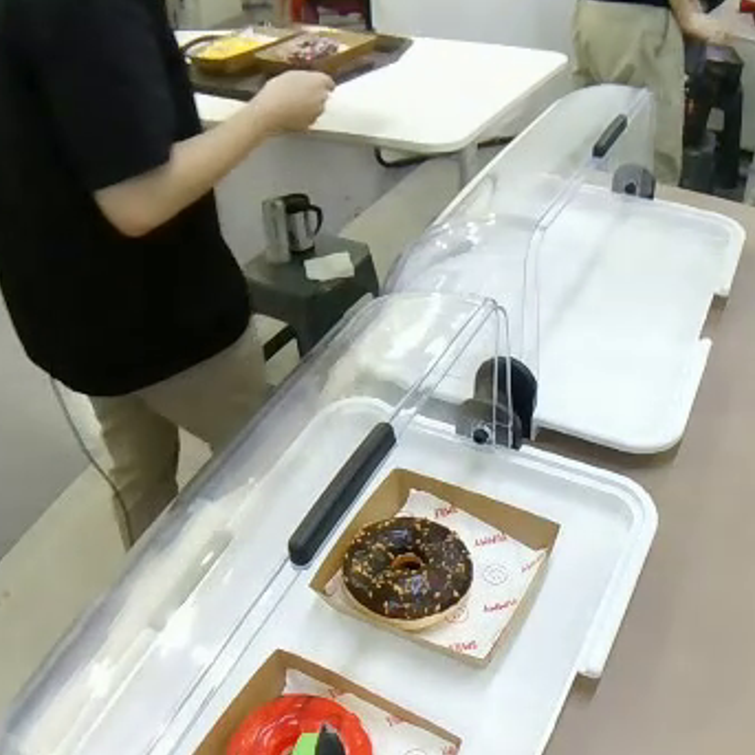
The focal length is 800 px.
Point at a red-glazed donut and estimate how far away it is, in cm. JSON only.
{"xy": [258, 751], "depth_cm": 46.2}
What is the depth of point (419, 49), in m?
1.532
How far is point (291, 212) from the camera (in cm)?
169.5
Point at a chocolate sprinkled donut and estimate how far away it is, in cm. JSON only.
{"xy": [410, 573], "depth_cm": 55.9}
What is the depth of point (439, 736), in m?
0.486
